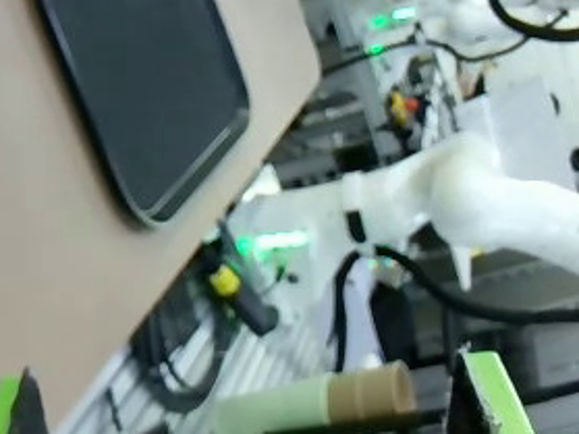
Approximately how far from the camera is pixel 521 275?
4.602 meters

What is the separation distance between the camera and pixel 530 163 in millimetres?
2539

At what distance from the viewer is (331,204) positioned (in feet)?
3.801

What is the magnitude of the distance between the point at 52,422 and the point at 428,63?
2.636 meters

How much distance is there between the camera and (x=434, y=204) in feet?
3.551

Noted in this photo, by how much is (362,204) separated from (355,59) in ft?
4.669

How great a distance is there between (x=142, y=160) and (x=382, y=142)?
6.792 ft

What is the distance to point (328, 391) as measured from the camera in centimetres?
90.8

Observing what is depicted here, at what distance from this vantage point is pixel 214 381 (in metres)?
0.977

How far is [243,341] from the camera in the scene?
1.089 metres

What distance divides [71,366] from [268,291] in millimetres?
636

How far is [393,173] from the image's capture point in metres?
1.146

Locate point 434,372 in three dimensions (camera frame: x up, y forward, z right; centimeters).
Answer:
(-81.4, 386.6, 76.2)

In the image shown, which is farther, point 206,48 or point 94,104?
point 206,48

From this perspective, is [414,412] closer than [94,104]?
No

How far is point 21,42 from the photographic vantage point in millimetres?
512

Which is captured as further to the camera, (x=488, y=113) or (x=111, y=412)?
(x=488, y=113)

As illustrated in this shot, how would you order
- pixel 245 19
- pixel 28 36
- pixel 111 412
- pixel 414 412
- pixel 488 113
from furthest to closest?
pixel 488 113 > pixel 245 19 > pixel 414 412 > pixel 111 412 > pixel 28 36

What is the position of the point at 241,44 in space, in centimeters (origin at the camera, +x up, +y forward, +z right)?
(21.4, 92.9, -5.8)

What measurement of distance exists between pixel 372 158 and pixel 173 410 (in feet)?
6.215

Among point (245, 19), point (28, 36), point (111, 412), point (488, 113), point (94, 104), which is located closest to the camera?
point (28, 36)

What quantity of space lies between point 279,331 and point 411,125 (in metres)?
1.572

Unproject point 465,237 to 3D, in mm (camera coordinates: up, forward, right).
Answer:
(-33, 1081, 255)
